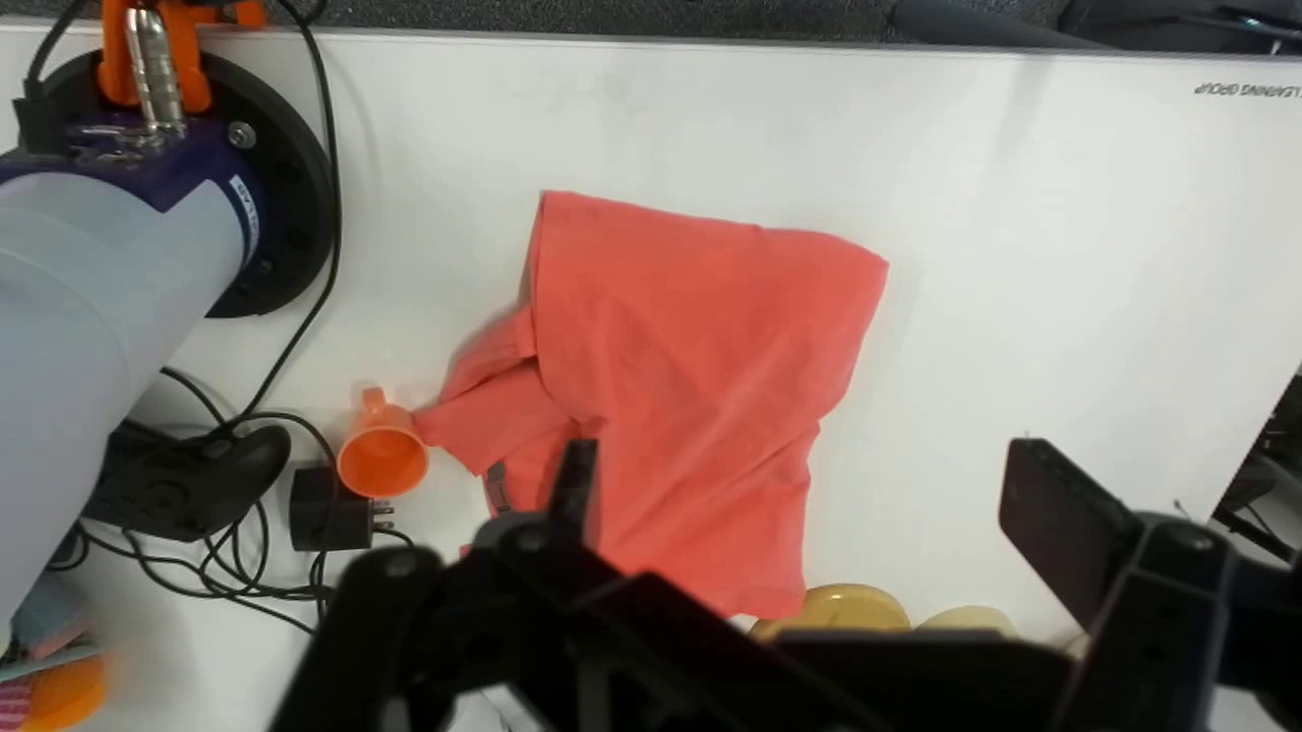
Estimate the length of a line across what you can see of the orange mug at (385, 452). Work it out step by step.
Actual size ≈ 6.5 cm
Opposite edges: (369, 497), (403, 407)
Size in pixels = √((403 - 369)² + (497 - 407)²) = 96 px
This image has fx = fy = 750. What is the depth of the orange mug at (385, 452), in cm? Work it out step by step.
Depth = focal length · actual size / size in pixels = 750 · 6.5 / 96 = 50.8 cm
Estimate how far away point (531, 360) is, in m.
0.500
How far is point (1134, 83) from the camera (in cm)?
47.5
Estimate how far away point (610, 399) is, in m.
0.508
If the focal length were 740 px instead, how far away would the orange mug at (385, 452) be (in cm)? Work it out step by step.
Depth = focal length · actual size / size in pixels = 740 · 6.5 / 96 = 50.1 cm
